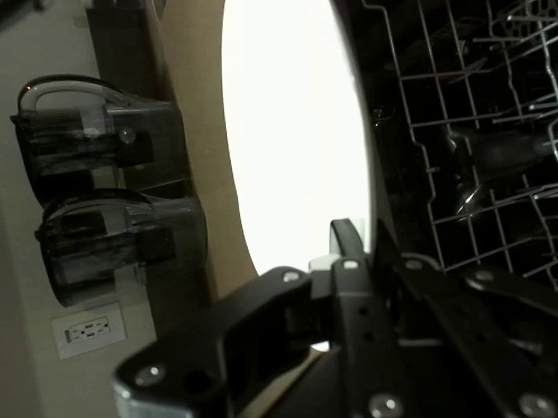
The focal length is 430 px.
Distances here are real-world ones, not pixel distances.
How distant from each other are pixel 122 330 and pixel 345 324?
858 mm

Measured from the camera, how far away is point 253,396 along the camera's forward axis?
11.0 centimetres

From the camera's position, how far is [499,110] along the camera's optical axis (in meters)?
0.550

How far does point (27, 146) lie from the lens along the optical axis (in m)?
0.675

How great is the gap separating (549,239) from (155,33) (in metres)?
0.739

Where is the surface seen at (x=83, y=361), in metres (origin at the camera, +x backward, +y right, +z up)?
(-0.825, -0.376, -0.294)

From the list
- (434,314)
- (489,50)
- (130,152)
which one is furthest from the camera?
(130,152)

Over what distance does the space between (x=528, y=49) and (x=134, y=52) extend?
28.75 inches

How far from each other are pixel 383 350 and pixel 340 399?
0.042 ft

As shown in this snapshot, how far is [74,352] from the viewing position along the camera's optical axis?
821 millimetres

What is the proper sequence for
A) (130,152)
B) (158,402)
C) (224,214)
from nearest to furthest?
1. (158,402)
2. (224,214)
3. (130,152)

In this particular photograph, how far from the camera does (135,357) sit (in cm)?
9.1

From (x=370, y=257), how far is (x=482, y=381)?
7.2 centimetres

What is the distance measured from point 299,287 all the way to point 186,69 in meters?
0.637

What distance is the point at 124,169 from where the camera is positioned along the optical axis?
0.769 m

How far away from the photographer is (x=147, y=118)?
2.465ft

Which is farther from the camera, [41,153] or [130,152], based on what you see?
[130,152]

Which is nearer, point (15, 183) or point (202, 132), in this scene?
point (202, 132)

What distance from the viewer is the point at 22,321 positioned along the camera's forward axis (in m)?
0.797

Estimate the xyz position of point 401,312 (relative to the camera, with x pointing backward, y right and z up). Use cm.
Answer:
(-12.7, 3.7, -3.1)

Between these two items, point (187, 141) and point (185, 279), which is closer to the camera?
point (187, 141)

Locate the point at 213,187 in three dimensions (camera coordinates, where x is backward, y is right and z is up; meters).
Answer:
(-0.673, -0.103, 0.034)

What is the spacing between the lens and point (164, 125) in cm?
76.7
